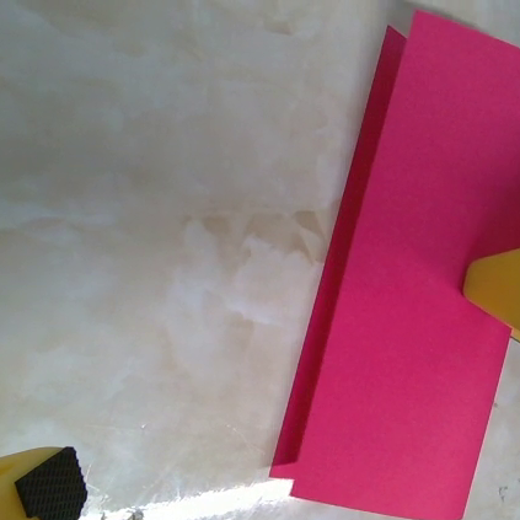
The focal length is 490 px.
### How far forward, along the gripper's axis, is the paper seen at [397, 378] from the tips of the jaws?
91 millimeters

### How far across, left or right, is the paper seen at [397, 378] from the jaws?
right: 32 millimeters

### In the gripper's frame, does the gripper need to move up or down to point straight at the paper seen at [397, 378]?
down

